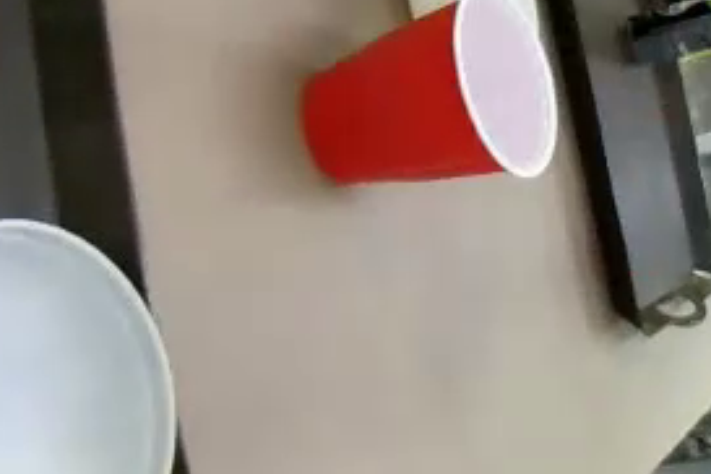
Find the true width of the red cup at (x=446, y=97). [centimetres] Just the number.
8
